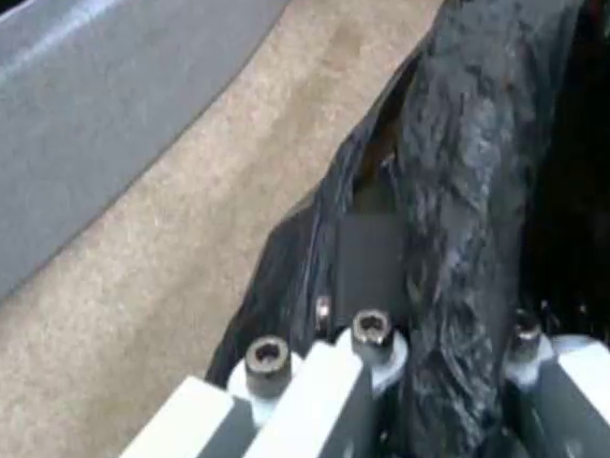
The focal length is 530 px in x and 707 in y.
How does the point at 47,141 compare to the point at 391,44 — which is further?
the point at 391,44

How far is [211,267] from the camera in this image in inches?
22.33

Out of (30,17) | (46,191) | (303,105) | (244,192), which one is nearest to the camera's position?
(30,17)

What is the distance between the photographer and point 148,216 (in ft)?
1.954

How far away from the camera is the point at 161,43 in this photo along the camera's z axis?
0.563m

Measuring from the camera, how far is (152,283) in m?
0.557

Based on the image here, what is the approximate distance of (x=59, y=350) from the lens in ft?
1.705

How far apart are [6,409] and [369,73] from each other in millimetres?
506

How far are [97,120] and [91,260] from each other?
0.109 meters

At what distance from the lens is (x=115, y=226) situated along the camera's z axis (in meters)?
0.588

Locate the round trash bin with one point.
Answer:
(471,139)

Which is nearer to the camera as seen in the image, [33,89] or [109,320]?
[33,89]

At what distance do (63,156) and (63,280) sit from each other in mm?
98

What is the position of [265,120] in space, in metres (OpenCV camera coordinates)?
(-0.047, -0.104, 0.672)

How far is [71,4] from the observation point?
1.575 ft

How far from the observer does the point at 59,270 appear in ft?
1.836

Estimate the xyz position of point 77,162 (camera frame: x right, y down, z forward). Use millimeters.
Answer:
(-219, -49, 536)

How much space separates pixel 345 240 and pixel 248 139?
0.552 meters
